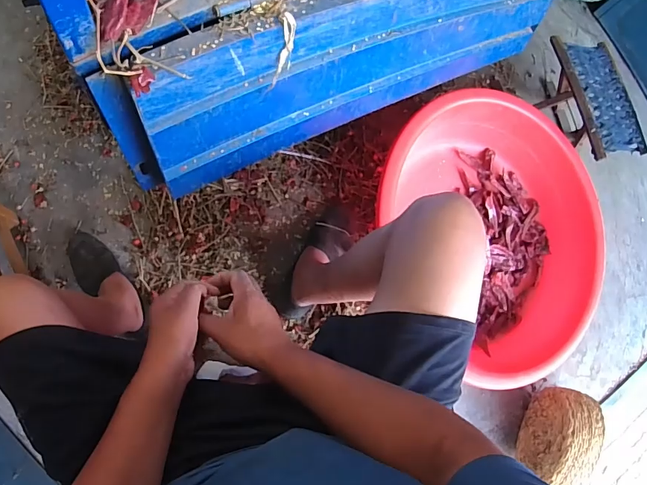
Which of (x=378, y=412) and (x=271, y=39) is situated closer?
(x=378, y=412)

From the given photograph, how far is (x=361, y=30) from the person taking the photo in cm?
58.7

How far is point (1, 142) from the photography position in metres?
0.90

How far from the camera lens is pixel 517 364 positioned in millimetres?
1000

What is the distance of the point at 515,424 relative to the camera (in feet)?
3.85

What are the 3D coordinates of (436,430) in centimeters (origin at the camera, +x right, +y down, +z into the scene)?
(11.6, 17.4, 40.4)

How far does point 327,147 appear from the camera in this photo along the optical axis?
41.10 inches

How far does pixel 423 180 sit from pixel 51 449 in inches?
38.34

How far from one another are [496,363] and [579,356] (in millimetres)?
500

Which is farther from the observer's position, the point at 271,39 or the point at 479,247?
the point at 479,247

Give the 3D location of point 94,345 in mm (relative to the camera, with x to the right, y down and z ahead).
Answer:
(-252, 116, 455)

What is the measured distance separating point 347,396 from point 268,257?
606mm

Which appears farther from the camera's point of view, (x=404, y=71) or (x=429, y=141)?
(x=429, y=141)

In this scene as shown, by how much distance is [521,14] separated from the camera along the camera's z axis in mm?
808

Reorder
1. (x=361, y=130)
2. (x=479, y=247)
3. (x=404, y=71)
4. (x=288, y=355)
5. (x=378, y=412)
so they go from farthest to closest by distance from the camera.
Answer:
(x=361, y=130) > (x=404, y=71) > (x=479, y=247) > (x=288, y=355) > (x=378, y=412)

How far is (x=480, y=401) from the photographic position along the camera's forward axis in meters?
1.15

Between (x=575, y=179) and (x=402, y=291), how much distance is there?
0.82 m

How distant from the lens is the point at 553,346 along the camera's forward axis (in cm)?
101.5

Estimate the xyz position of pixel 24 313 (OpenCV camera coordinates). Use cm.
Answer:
(-31.7, 7.6, 41.0)

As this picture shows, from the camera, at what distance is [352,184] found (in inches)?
42.61

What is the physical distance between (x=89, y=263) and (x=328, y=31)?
0.65 m

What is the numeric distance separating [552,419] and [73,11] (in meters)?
1.24

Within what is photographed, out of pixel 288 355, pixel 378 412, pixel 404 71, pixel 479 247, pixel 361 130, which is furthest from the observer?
pixel 361 130
